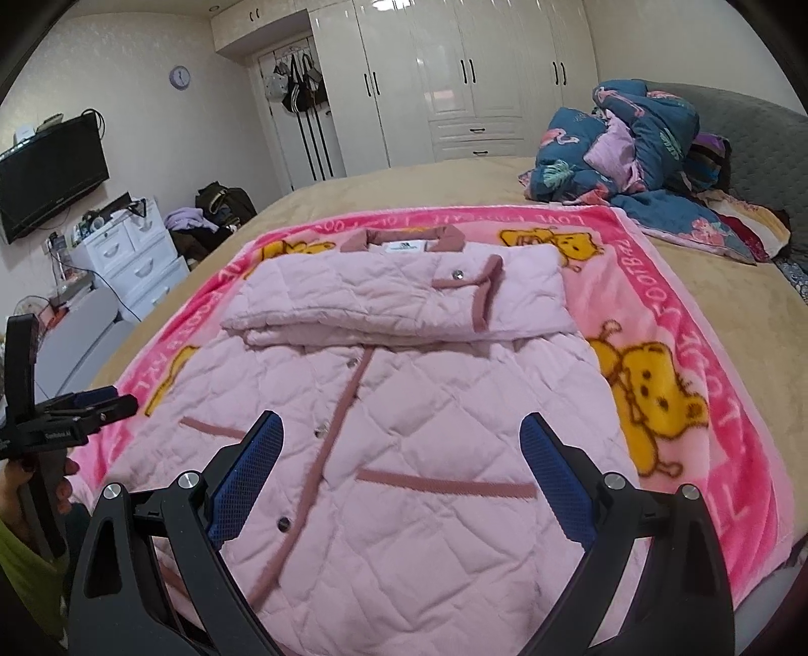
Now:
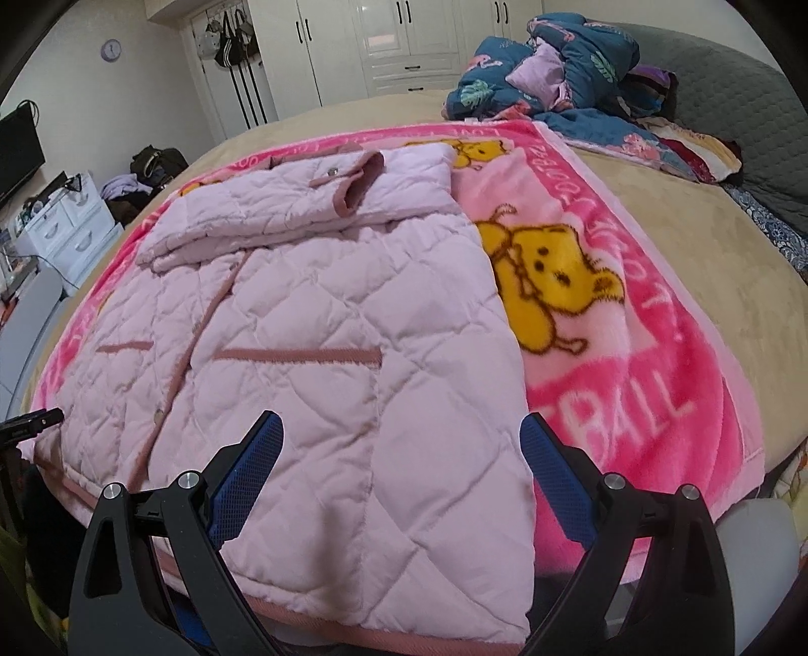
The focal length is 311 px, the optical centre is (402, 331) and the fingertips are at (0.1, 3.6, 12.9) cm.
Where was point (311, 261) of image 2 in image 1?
[449, 378]
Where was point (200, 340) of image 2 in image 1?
[333, 452]
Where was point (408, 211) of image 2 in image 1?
[537, 331]
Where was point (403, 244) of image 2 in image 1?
[539, 372]
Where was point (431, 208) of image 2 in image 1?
[556, 329]
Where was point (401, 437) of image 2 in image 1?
[559, 561]
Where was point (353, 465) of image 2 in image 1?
[521, 585]
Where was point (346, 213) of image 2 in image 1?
[481, 330]
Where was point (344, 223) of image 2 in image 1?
[475, 337]
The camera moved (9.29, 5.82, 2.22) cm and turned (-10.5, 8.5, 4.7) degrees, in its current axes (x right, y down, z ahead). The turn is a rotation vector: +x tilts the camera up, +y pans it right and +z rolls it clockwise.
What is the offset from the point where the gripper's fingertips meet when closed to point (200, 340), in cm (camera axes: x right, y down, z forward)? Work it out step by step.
Match in image 1: (333, 452)
Lens distortion: too large to triangulate
Depth by eye ≈ 24.5 cm
Right of the camera ≈ -18.8 cm
Down from the camera ≈ 0.8 cm
From the fingertips = (right, down, depth) - fingertips = (-18.8, 0.8, 24.5) - (0.1, 3.6, 12.9) = (-18.9, -2.8, 11.6) cm
Would closing now pinch that exact spot? no
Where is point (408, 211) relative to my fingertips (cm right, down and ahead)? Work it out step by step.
Match in image 1: (537, 331)
Lens distortion: too large to triangulate
Depth by eye ≈ 32.1 cm
Right of the camera ≈ 0.7 cm
Down from the camera ≈ -13.1 cm
From the fingertips = (right, down, depth) - fingertips = (0.7, -13.1, 32.1) - (0.1, 3.6, 12.9) = (0.6, -16.7, 19.2) cm
Would closing now pinch that exact spot? no
